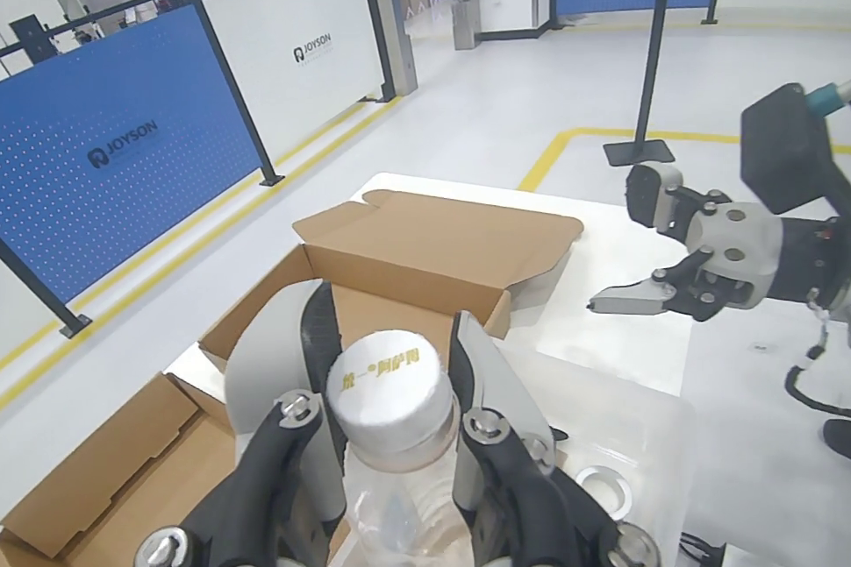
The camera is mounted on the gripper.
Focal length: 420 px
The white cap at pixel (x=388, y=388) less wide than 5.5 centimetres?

Yes.

